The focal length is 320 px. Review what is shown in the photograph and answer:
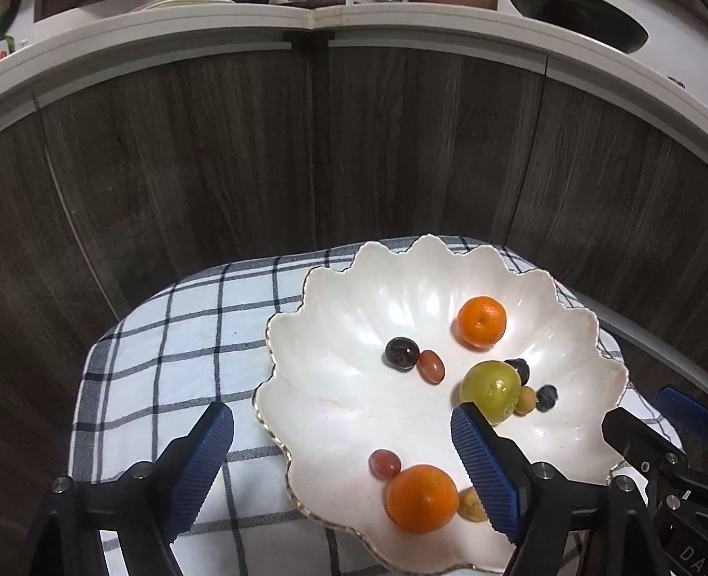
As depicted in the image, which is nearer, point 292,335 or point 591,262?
point 292,335

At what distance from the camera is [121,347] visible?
26.4 centimetres

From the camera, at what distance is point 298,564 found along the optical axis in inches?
5.66

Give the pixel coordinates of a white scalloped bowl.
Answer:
(346, 398)

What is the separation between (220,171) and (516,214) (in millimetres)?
449

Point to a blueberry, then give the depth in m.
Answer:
(547, 397), 0.225 m

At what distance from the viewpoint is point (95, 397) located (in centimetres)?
21.3

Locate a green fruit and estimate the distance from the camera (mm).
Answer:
[490,391], 199 mm

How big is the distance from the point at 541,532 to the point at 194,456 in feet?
0.299

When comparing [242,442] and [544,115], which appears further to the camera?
[544,115]

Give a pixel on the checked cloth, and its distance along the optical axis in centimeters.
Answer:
(165, 362), 25.7 centimeters

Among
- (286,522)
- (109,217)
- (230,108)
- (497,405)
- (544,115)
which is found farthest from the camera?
(230,108)

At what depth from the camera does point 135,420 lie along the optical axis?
20.7 centimetres

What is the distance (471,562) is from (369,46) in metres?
0.599

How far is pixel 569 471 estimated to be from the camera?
0.542 ft

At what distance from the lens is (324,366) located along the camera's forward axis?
0.246 m

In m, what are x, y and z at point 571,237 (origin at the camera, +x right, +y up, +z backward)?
(0.333, 0.085, -0.403)

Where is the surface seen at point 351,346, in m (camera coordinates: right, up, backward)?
(-0.002, -0.050, -0.268)

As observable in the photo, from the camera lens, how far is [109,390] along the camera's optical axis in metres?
0.224

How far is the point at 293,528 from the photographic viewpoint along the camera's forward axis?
163 mm

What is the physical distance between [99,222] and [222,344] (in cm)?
21.9
